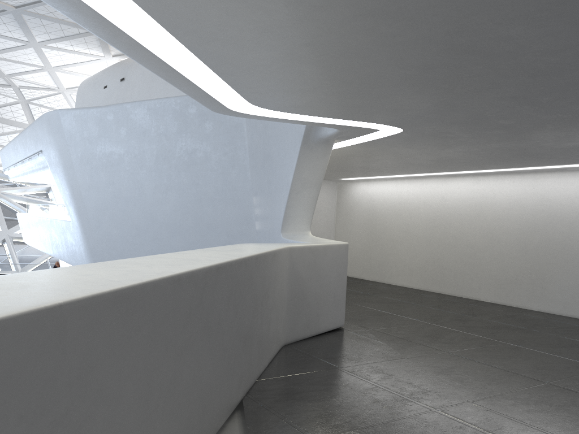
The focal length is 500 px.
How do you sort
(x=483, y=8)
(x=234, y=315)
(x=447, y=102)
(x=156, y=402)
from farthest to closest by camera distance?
1. (x=447, y=102)
2. (x=234, y=315)
3. (x=483, y=8)
4. (x=156, y=402)

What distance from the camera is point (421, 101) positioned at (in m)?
7.04

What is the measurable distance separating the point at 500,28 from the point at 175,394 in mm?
4046

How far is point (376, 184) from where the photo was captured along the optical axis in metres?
19.0

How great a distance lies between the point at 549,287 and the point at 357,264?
7544 millimetres

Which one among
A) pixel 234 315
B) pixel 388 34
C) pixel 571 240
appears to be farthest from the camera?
pixel 571 240

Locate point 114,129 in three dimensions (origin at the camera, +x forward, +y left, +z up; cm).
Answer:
(1709, 596, 300)

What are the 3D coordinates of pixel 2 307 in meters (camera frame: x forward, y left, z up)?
(2.12, 1.21, -0.38)

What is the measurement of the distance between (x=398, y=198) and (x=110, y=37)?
47.6 feet

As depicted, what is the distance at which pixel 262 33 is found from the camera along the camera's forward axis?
14.8 feet

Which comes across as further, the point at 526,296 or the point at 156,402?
the point at 526,296

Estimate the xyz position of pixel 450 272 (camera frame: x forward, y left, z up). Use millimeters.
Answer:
(16077, -5176, -1786)

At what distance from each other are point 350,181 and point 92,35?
24.3 meters

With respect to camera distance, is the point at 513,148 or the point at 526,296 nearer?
the point at 513,148

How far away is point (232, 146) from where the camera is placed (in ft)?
47.6

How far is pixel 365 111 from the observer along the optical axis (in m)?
7.72

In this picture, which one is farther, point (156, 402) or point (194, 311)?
point (194, 311)

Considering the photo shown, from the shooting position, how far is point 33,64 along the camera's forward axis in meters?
38.8

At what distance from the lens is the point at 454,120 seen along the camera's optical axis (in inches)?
320

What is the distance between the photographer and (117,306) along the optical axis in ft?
9.33

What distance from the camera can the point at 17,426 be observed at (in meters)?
2.07

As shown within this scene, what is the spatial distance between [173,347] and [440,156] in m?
10.00

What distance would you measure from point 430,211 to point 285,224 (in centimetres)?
686
